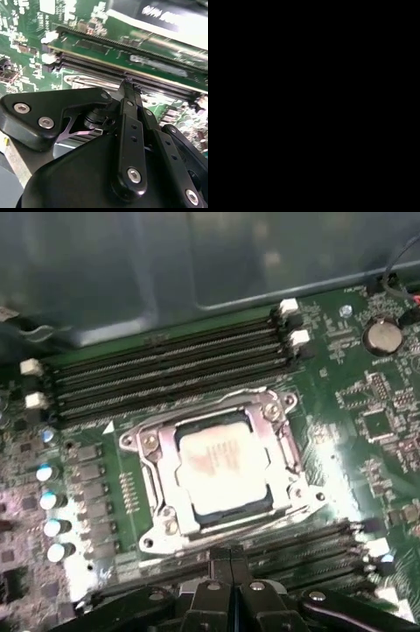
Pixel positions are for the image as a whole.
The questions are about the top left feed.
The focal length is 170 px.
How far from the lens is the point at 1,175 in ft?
0.714

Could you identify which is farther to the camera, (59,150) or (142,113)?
(59,150)

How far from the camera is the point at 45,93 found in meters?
0.090

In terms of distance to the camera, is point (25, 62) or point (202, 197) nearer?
point (202, 197)

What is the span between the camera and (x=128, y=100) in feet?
0.402

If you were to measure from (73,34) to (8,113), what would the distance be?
3.76 inches

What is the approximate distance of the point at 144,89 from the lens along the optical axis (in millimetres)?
166

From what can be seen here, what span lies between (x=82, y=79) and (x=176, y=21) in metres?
0.123

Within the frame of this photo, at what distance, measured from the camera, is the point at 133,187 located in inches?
2.26

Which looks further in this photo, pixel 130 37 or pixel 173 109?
pixel 173 109

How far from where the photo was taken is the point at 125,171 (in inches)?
2.43

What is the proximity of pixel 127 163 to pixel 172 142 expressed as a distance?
0.039 metres

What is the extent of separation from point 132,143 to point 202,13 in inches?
2.35

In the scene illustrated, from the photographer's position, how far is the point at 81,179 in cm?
6.1

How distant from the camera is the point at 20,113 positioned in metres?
0.072

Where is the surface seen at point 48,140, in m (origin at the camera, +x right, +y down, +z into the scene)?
(-0.022, 0.015, 0.070)

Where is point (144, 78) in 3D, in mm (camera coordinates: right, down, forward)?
(38, -24, 160)

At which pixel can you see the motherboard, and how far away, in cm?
(16, 39), 16.1 cm
